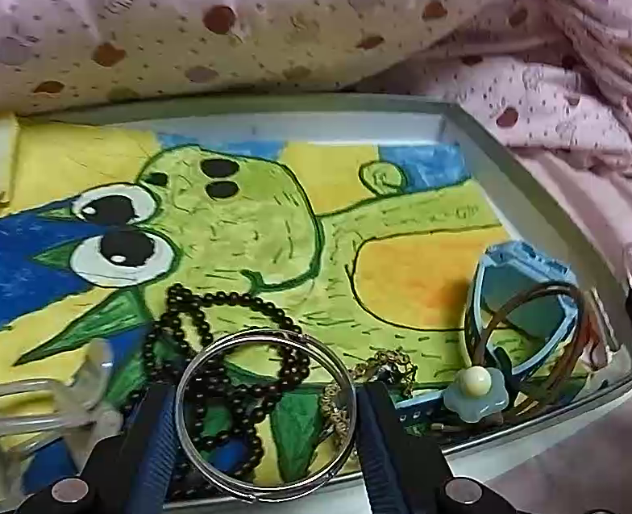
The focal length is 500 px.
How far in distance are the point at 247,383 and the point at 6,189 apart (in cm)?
18.9

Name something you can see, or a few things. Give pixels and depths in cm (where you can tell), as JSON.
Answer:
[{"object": "white tray", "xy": [542, 211], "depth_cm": 28.4}, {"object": "silver bangle", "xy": [264, 491]}, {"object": "black bead necklace", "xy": [212, 307]}, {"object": "gold chain", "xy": [389, 368]}, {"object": "clear hair clip", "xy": [43, 412]}, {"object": "flower charm", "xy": [476, 388], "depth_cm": 16.5}]

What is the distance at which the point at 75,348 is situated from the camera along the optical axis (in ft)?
0.640

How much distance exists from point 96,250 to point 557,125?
1.153ft

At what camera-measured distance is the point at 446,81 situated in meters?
0.374

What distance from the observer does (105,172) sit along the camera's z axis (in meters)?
0.285

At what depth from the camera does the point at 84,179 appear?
0.278 meters

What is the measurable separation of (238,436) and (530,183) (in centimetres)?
23.2

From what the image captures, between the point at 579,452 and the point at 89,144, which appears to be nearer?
the point at 579,452

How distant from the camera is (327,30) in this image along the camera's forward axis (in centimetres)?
27.0

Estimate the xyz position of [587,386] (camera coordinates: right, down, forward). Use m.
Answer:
(0.109, 0.050, 0.171)

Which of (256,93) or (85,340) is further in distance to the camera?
(256,93)

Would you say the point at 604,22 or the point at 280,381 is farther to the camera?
the point at 604,22

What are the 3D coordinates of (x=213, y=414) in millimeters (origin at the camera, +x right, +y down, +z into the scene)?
(-39, 61, 182)

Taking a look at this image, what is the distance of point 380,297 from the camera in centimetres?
24.3

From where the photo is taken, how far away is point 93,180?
0.280 meters

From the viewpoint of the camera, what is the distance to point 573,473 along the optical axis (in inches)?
7.03

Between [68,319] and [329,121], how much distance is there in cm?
21.9
